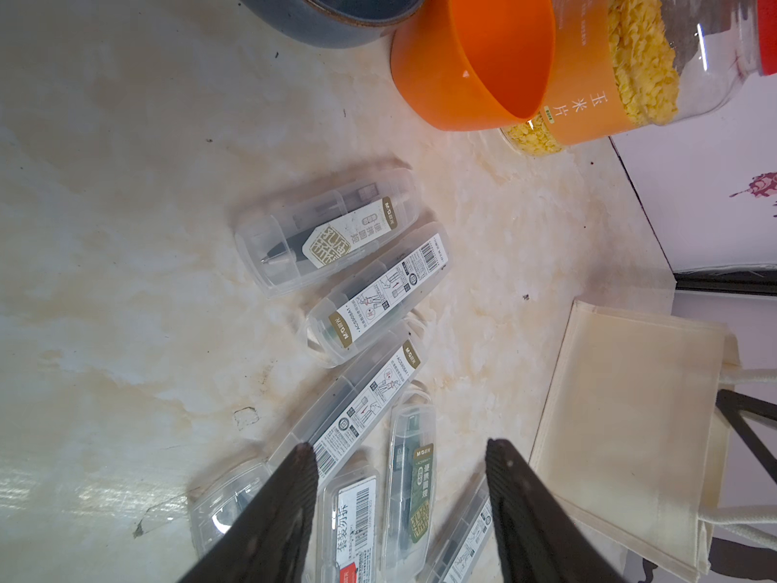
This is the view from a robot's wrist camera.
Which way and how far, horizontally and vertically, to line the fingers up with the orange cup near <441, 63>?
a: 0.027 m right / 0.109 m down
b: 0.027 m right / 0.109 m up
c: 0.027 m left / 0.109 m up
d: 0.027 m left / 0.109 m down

b

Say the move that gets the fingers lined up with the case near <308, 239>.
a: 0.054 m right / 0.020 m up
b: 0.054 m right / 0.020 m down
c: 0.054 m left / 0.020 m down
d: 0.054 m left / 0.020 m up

d

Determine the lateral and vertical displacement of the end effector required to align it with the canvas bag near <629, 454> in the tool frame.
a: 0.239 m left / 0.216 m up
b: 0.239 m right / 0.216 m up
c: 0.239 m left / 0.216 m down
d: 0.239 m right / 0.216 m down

d

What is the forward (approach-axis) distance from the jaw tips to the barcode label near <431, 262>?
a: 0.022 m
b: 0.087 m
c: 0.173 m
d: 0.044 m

c

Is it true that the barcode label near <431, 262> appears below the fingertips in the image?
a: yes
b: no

b

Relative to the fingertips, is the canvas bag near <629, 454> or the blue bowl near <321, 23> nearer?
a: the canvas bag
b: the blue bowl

b

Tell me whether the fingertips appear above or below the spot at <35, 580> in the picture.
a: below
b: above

b

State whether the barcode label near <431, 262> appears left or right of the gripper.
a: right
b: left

a

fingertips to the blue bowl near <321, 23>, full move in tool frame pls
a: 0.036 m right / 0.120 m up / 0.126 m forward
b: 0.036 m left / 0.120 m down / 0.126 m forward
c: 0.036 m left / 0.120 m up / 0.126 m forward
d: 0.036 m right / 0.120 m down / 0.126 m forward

c

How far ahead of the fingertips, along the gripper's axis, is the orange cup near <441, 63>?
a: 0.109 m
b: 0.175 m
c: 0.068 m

b

